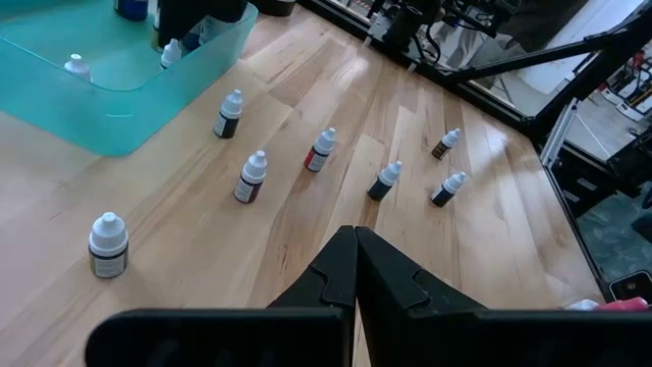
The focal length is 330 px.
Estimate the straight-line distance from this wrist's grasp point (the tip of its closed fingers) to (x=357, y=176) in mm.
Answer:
250

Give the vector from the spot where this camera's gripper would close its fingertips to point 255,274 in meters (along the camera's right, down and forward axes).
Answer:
(-0.061, 0.042, 0.120)

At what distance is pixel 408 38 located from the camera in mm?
668

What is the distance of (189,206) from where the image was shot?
0.805 feet

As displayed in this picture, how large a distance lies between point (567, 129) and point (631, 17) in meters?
0.20

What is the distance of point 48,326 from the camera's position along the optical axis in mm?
164

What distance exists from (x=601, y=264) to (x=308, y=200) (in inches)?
16.85

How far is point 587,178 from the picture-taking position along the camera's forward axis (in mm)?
635

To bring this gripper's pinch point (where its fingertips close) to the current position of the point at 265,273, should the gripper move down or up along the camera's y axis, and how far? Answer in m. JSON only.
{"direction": "down", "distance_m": 0.042}

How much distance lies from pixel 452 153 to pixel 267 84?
289 millimetres

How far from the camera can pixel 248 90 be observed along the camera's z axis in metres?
0.38

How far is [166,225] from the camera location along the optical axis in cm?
22.7

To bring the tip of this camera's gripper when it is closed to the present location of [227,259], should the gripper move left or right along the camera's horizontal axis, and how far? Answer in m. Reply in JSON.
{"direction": "left", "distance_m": 0.080}

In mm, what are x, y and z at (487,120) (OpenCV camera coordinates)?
(326, -136, 675)

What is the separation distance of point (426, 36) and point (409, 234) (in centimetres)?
51.0

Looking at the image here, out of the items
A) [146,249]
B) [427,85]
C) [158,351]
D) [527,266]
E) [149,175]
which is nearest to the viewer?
[158,351]

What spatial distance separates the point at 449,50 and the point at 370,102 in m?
0.34

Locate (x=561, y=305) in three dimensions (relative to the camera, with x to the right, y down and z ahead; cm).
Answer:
(25.5, 13.0, 35.8)

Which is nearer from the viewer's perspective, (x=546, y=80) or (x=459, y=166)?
(x=459, y=166)

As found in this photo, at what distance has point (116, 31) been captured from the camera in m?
0.35

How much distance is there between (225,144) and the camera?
0.31 meters

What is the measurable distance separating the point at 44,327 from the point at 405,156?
0.38 meters

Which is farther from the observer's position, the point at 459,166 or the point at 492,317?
the point at 459,166

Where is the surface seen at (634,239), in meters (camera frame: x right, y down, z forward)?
(0.437, 0.074, 0.467)

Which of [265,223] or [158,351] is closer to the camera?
[158,351]

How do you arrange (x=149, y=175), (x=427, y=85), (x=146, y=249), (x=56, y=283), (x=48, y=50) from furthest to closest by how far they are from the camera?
(x=427, y=85) > (x=48, y=50) > (x=149, y=175) > (x=146, y=249) > (x=56, y=283)

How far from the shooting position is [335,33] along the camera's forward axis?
0.64m
